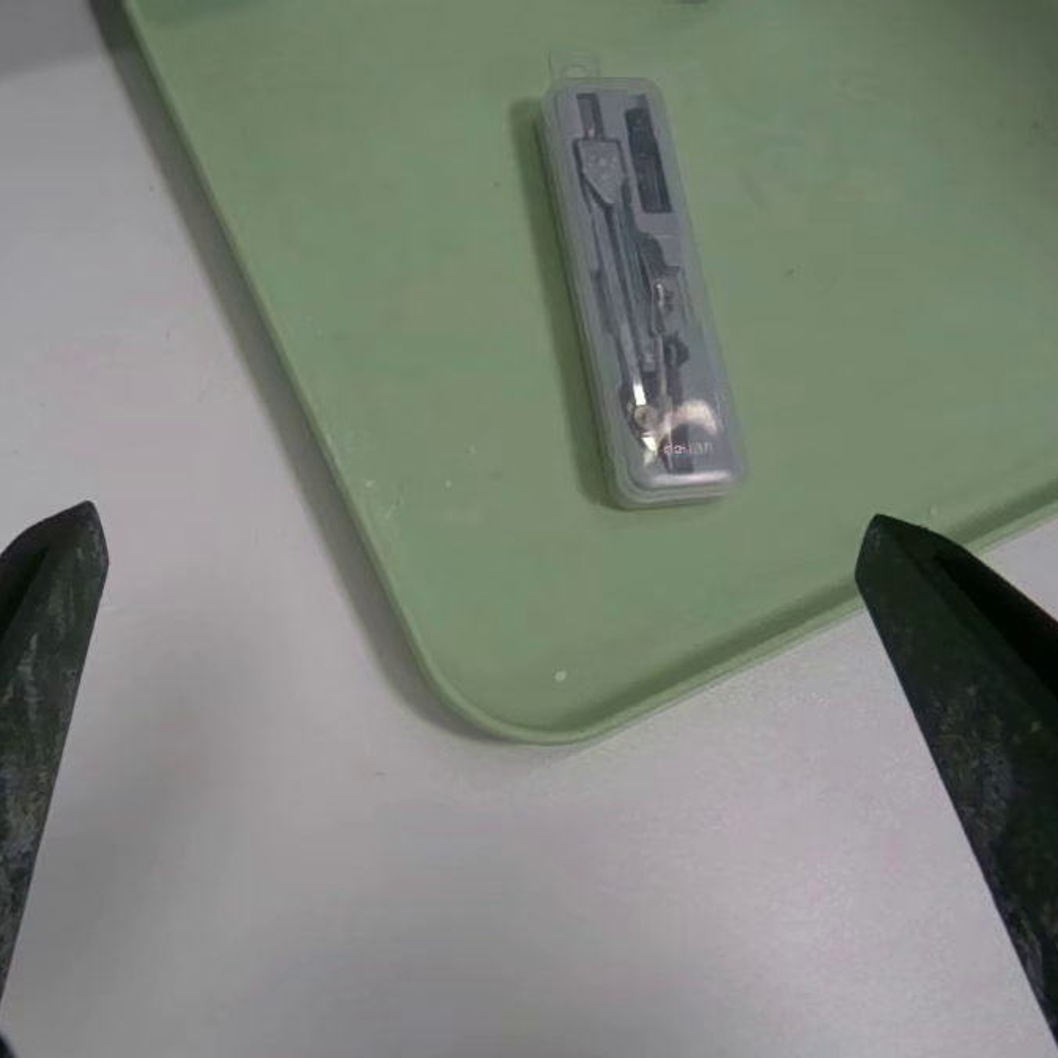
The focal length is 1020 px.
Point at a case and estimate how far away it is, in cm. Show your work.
Pixel: (646, 293)
Edge pixels: (571, 292), (698, 269)
Span in pixels = √((698 - 571)² + (292 - 269)²) = 129 px
True span ≈ 3.7 cm
Depth = focal length · true span / span in pixels = 1020 · 3.7 / 129 = 29.3 cm
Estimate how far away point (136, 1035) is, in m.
0.222
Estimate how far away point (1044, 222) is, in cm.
32.0
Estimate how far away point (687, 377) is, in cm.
26.9
